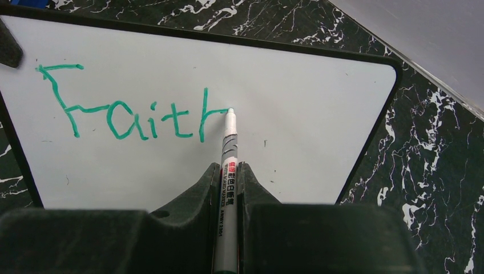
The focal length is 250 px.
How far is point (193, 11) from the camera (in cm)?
39.9
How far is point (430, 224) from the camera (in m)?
0.390
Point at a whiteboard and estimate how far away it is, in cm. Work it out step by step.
Location: (308, 99)
Endpoints: (7, 110), (367, 138)
Size in the image = √((367 − 7)² + (138 − 110)²) = 361 px
Actual size ≈ 28.7 cm
Depth = focal length × actual size ÷ size in the image = 250 × 28.7 ÷ 361 = 19.9 cm
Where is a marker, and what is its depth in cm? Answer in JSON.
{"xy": [226, 261], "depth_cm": 8.7}
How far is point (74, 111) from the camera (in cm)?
17.2
